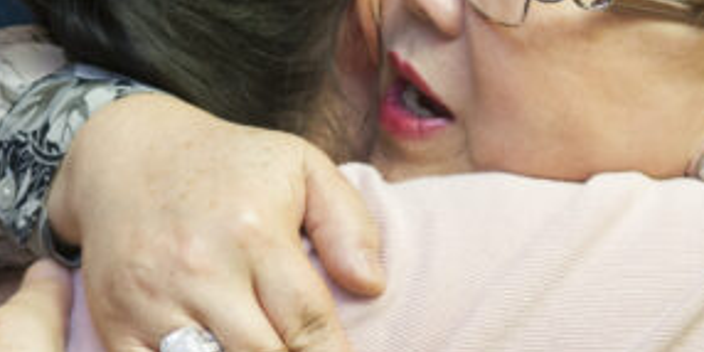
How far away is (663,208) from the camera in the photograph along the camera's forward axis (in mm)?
1200

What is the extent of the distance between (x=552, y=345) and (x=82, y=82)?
1.79 feet

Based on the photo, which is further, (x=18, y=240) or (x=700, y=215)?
(x=18, y=240)

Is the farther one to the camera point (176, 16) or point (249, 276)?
point (176, 16)

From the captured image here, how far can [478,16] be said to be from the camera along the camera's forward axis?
1366 mm

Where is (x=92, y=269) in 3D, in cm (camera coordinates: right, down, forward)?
(-21, 8, 126)

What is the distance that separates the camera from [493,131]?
137 cm

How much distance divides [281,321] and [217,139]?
6.9 inches

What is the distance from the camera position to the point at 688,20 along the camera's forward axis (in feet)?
4.30

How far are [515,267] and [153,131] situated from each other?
347 mm

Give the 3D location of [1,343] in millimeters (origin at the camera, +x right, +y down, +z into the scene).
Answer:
(-293, 140, 1278)

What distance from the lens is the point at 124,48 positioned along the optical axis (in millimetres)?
1451

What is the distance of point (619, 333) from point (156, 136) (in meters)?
0.43

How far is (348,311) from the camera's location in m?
1.22

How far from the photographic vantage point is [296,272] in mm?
1185

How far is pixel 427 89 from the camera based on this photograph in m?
1.41

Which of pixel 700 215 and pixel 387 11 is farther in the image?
pixel 387 11

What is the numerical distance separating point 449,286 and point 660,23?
0.32 metres

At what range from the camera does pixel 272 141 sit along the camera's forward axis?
1269 millimetres

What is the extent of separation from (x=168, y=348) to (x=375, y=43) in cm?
43

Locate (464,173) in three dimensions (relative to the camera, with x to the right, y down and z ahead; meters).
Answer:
(0.10, 0.00, 1.39)
